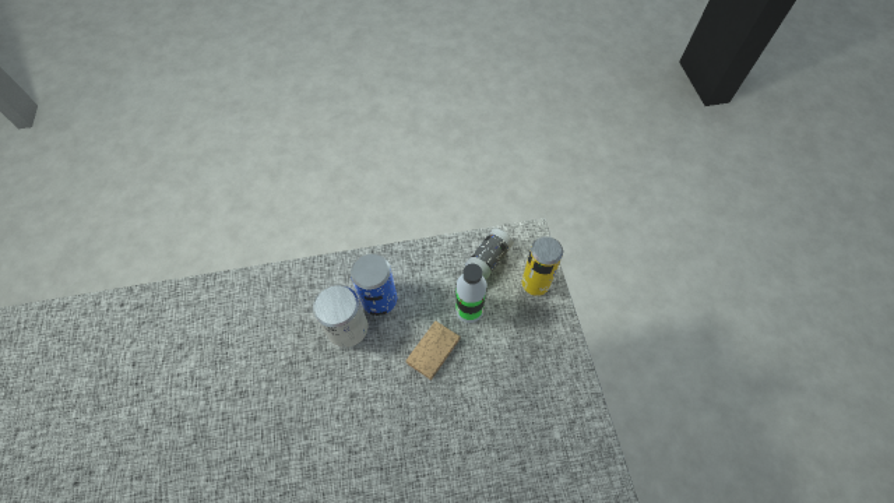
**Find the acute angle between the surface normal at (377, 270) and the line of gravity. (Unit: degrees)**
0 degrees

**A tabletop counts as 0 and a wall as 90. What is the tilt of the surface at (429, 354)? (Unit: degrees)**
0 degrees

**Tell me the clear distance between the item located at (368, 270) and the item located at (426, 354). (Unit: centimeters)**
7.9 centimeters

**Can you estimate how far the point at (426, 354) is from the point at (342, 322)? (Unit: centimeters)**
16.1 centimeters

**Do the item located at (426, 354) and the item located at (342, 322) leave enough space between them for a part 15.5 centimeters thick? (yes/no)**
no

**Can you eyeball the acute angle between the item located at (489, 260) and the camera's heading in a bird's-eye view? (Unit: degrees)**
37 degrees

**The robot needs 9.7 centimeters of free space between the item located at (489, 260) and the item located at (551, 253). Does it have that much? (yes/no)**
no

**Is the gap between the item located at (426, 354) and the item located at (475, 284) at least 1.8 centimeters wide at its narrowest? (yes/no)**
yes

